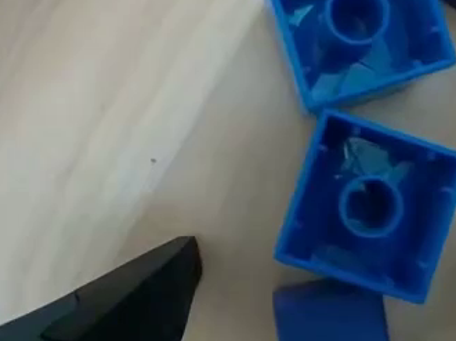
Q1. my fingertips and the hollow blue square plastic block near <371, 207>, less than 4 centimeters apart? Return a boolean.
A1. true

